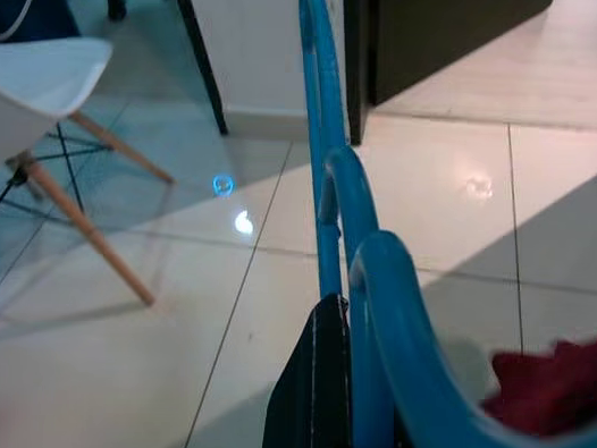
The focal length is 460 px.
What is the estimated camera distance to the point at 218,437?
0.836 metres

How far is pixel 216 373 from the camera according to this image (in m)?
0.900

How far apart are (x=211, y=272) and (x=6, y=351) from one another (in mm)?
440

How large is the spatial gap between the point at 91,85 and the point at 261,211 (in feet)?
1.484

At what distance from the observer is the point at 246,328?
3.106 feet

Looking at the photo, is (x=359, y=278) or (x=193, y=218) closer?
(x=359, y=278)

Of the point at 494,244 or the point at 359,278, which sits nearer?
the point at 359,278

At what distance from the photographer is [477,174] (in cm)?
110.5

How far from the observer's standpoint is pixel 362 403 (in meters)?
0.064

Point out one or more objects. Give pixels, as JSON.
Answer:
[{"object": "blue hanger", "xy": [363, 227]}]

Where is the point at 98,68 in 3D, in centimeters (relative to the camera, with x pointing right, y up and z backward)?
(-35.5, 27.6, -85.3)

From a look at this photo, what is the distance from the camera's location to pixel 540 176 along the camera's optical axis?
42.41 inches

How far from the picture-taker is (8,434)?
0.887 metres

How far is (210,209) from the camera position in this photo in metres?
1.146

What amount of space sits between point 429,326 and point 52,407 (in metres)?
1.028

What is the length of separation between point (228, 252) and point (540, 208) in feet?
2.347

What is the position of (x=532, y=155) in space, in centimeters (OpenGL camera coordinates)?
(58.0, 16.8, -111.8)
